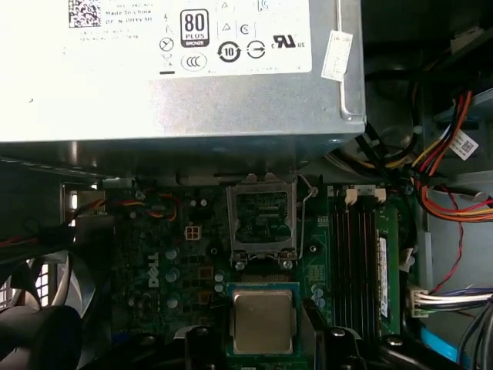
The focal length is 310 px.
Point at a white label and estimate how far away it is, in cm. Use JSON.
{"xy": [334, 68], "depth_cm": 9.3}
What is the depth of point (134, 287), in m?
0.232
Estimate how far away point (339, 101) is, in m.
0.093
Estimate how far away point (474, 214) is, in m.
0.195
